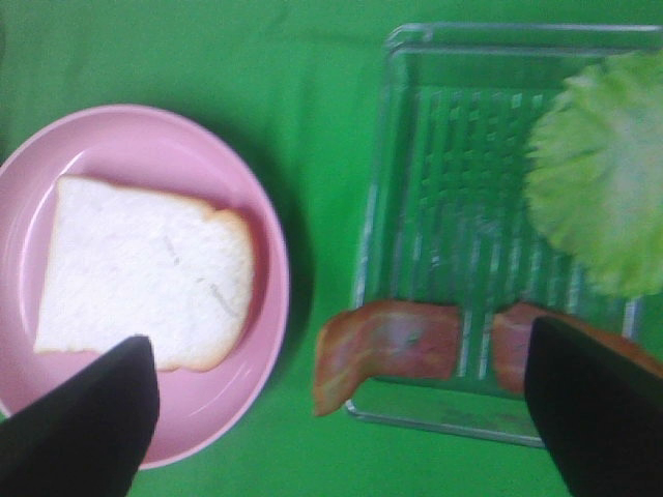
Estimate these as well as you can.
Please give distance of the spot at (376, 36) from the spot at (66, 303).
[A] 9.5 in [B] 3.1 in [C] 1.8 in [D] 5.4 in
[A]
In terms of distance to the camera, which is greater: the spot at (61, 421) or the spot at (147, 357)?
[A] the spot at (147, 357) [B] the spot at (61, 421)
[A]
Please give distance of the spot at (61, 421) from the spot at (55, 337).
[A] 20.9 in [B] 10.2 in
[B]
